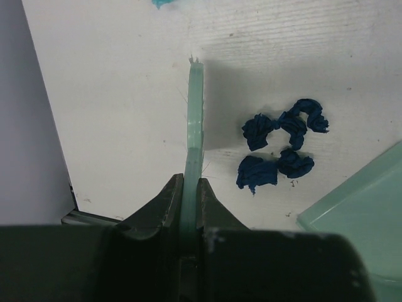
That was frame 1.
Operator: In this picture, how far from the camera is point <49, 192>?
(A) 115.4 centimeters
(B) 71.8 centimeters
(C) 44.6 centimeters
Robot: C
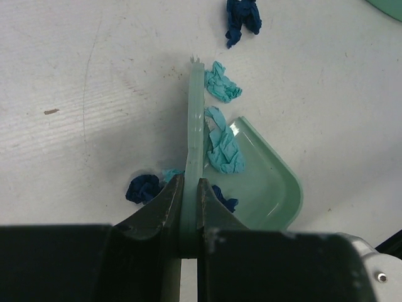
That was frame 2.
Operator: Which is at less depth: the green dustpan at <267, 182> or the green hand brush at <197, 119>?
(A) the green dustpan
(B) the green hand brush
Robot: B
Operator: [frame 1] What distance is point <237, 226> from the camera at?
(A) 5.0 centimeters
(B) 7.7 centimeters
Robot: B
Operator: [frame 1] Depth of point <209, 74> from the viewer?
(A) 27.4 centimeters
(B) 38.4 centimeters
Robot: A
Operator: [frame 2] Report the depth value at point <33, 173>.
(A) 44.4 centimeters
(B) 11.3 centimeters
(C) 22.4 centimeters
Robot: C
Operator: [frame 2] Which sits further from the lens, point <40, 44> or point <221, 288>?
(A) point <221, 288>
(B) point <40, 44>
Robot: B
